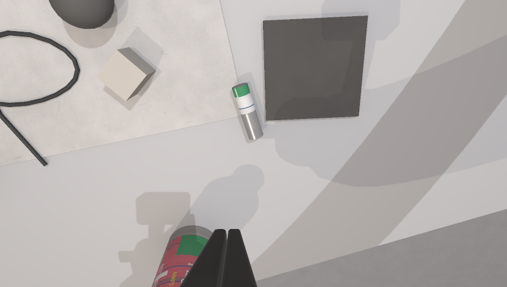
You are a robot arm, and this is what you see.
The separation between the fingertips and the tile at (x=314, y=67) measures 19.1 centimetres.
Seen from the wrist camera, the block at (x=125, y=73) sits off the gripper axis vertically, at 3.7 centimetres up.
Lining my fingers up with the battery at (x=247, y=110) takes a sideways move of 0.5 centimetres to the right.
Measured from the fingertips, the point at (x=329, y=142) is 20.3 centimetres away.
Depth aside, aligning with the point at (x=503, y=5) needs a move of 21.6 centimetres to the right and 8.7 centimetres up.
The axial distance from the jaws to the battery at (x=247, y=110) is 16.6 centimetres.
